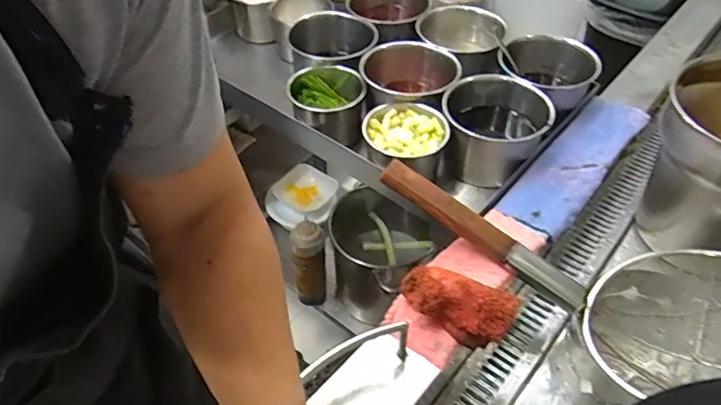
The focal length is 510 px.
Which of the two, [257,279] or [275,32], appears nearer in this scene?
[257,279]

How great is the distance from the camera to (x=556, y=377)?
2.015 ft

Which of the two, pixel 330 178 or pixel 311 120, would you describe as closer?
pixel 311 120

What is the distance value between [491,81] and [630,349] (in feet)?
1.451

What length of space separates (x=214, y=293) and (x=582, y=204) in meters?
0.556

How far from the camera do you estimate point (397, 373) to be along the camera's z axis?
0.539 m

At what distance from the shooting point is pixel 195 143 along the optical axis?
1.042 ft

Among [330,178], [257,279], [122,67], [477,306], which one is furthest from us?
[330,178]

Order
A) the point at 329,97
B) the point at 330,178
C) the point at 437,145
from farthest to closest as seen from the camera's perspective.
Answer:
the point at 330,178 → the point at 329,97 → the point at 437,145

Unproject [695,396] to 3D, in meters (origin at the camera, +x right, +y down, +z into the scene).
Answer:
(0.243, 0.141, 0.369)

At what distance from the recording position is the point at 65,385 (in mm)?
368

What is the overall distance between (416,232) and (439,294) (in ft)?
2.385

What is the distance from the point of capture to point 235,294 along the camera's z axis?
1.201 ft

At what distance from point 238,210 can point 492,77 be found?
22.62 inches

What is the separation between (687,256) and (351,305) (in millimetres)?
765

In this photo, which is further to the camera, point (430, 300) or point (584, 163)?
point (584, 163)

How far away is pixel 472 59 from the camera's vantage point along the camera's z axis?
2.827 feet

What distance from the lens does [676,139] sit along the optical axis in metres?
0.650

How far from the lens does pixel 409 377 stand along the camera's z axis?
53.8 cm

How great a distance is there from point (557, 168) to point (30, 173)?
0.700 metres

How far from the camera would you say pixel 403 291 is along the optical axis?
1.923ft

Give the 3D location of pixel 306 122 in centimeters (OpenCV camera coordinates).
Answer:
(-8.4, -12.4, 81.2)

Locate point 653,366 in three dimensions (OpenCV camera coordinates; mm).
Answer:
(343, 193, 596)
